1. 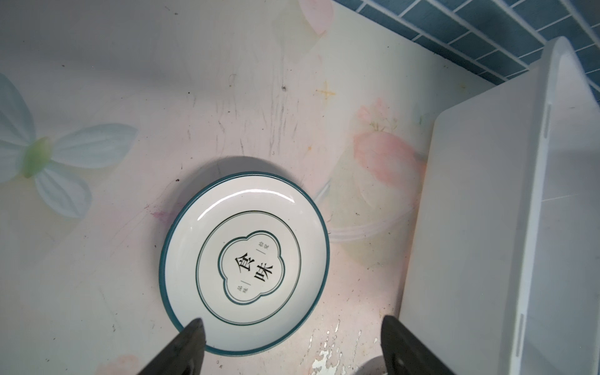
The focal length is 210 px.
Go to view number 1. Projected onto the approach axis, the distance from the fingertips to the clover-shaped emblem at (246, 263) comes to 12.3 centimetres.
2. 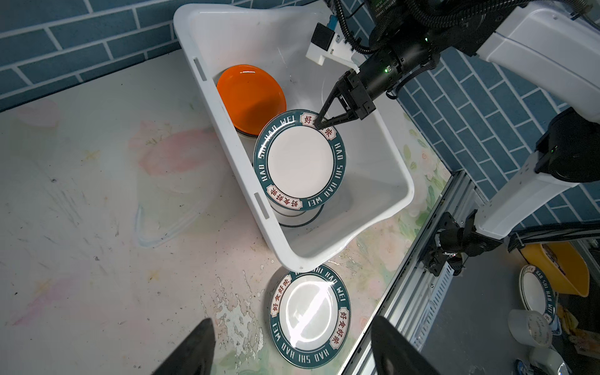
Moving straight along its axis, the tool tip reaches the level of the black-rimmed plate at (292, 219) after 33.7 centimetres.
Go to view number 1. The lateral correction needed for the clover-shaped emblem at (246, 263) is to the left.
